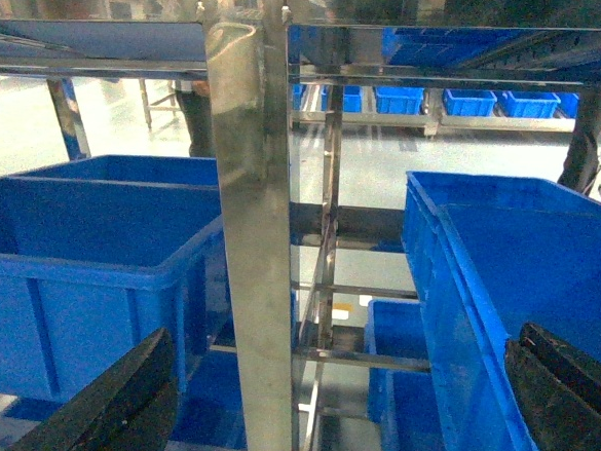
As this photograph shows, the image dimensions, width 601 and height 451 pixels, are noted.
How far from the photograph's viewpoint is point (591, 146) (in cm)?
100.2

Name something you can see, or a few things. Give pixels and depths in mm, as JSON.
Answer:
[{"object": "shelf post", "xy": [250, 240], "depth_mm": 228}]

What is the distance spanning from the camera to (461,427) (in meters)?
0.366

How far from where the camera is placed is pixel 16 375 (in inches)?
16.93

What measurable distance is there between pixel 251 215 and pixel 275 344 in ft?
0.307

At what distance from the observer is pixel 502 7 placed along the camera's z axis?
160mm

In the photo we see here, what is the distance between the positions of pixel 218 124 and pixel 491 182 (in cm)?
91.2

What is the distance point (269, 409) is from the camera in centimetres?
29.8

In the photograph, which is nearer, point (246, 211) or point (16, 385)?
point (246, 211)

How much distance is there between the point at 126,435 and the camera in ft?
0.251

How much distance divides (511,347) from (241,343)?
0.195m

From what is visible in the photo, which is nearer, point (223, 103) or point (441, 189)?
point (223, 103)

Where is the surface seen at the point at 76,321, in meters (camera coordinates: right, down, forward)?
(-0.210, 0.090, 0.391)

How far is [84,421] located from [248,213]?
0.158 m

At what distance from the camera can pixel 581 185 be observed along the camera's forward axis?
1046mm

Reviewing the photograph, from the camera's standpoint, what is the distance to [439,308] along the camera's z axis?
1.661 feet

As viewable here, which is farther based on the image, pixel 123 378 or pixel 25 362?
pixel 25 362

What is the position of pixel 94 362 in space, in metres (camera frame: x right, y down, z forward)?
(-0.203, 0.135, 0.407)
